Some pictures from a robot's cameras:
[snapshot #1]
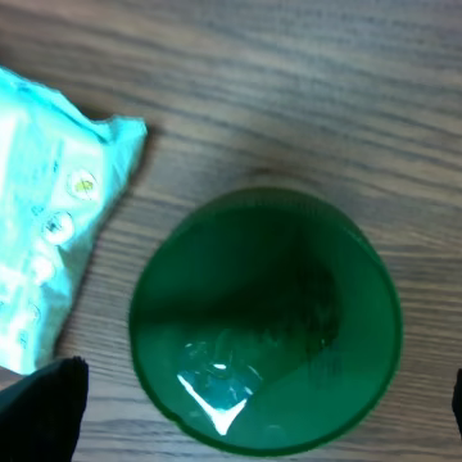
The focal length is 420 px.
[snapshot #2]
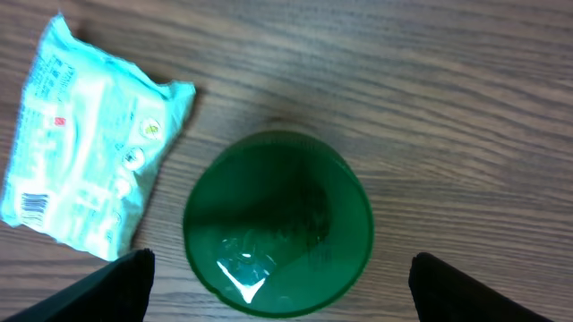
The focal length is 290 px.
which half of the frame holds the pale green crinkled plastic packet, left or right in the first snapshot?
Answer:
Left.
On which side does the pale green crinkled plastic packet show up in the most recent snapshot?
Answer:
Left.
